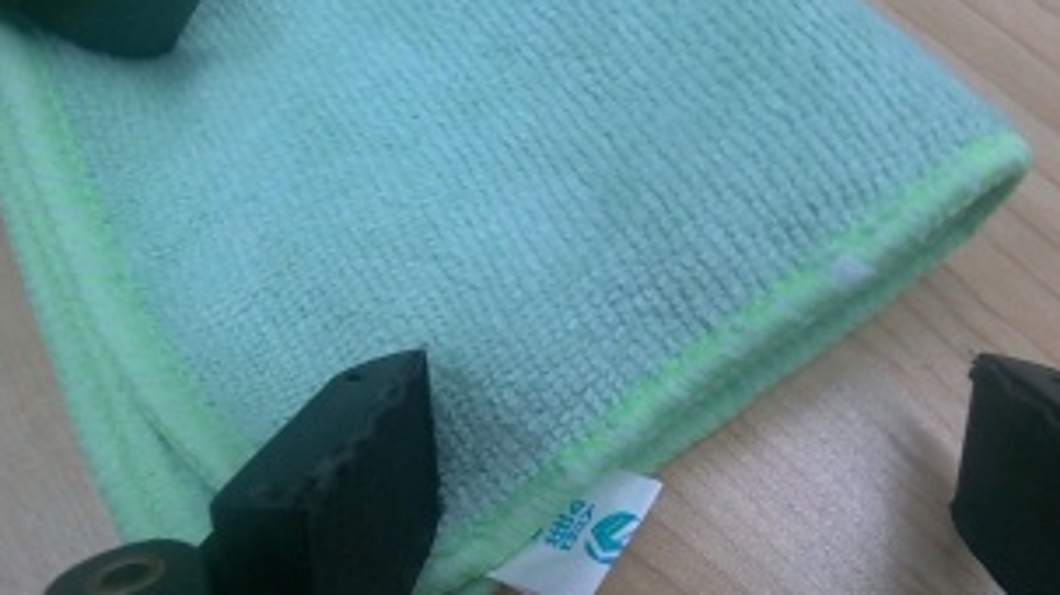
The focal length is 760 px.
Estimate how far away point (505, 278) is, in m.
0.095
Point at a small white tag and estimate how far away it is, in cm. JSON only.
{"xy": [557, 572], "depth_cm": 9.6}
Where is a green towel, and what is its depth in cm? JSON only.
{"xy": [589, 162], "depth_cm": 9.7}
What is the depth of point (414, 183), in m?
0.101
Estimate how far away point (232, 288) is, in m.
0.100
